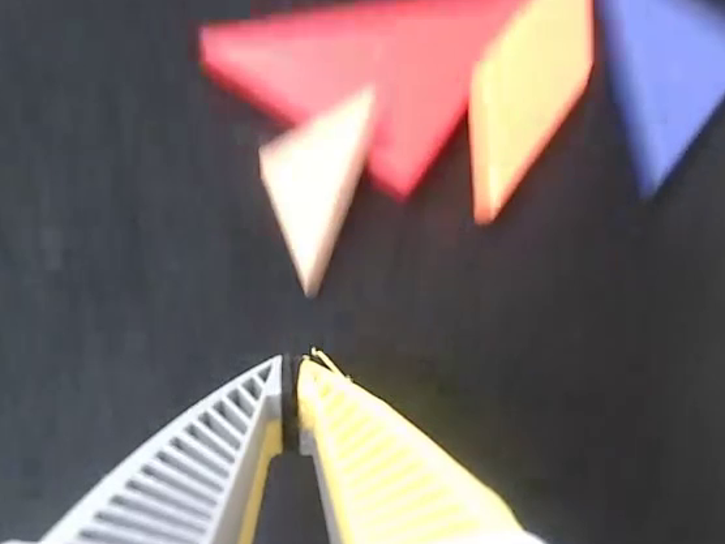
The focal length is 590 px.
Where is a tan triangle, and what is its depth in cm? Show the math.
Pixel: (317, 180)
Opposite edges: (259, 163), (352, 195)
Size in pixels = √((352 − 259)² + (195 − 163)²) = 98 px
Real size ≈ 2.8 cm
Depth = focal length × real size ÷ size in pixels = 590 × 2.8 ÷ 98 = 16.9 cm
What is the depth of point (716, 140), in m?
0.170
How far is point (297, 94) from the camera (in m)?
0.170
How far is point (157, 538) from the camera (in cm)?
8.2
